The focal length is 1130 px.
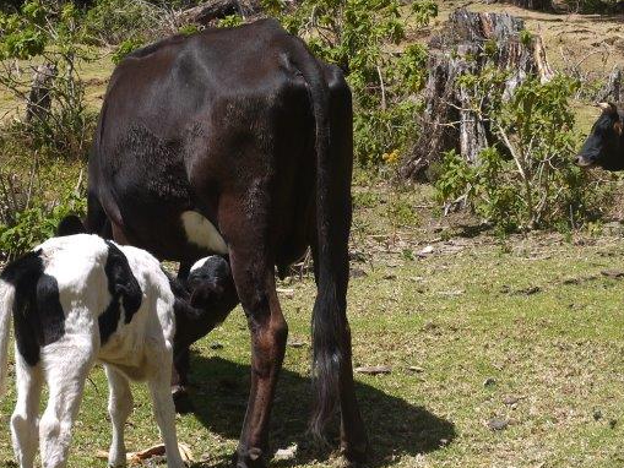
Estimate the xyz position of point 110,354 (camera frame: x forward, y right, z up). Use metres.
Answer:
(5.80, -1.01, -0.61)

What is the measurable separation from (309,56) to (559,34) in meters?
21.4

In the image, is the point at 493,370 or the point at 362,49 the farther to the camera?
the point at 362,49

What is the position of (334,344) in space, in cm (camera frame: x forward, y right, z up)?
(616, 12, -60)

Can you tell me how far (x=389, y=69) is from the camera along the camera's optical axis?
48.2 feet

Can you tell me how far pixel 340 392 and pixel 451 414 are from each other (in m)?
1.19

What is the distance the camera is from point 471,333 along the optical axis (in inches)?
336

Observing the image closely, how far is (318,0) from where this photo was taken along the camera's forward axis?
14952 millimetres

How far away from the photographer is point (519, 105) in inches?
514

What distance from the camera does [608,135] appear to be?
41.9 ft

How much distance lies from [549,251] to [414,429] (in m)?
5.33

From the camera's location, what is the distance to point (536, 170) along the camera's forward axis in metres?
13.2

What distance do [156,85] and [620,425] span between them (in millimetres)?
3398

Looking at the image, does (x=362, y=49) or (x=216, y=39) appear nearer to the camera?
(x=216, y=39)

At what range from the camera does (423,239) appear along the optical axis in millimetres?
12846

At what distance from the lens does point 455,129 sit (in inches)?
596

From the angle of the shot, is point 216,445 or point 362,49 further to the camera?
point 362,49

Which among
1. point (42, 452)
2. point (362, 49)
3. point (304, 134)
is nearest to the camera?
point (42, 452)

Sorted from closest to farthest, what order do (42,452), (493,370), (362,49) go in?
1. (42,452)
2. (493,370)
3. (362,49)

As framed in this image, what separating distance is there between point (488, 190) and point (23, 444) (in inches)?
326

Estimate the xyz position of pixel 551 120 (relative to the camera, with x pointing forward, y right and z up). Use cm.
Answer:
(1311, 280, 133)

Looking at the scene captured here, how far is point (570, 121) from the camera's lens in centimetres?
1319

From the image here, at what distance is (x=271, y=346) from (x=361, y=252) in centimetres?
574
